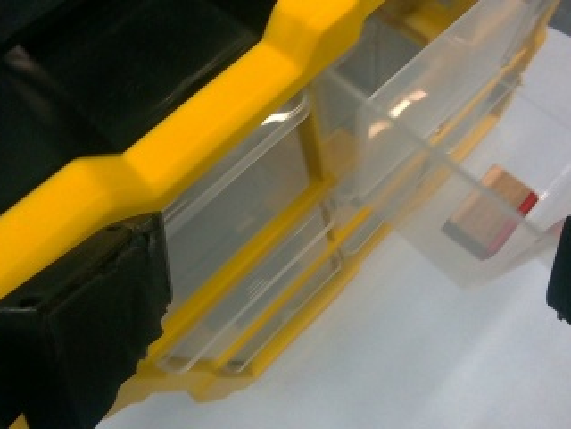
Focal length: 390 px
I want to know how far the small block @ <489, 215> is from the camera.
10.5 centimeters
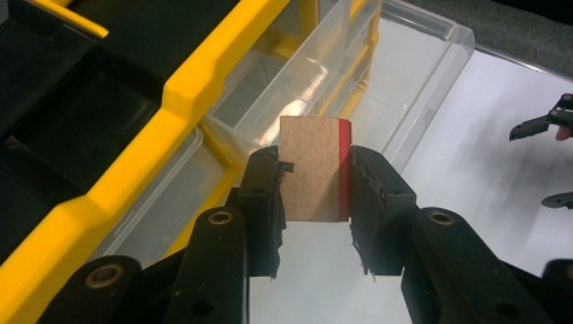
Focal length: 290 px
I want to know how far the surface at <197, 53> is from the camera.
13.9 centimeters
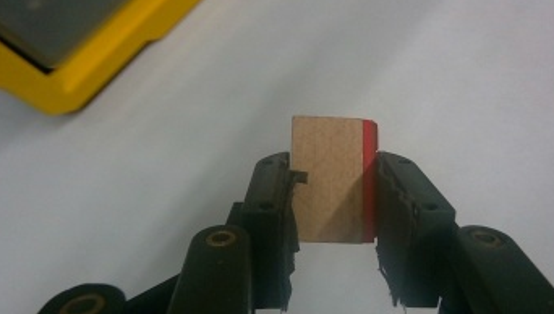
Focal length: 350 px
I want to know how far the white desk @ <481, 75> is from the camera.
21.2 centimeters
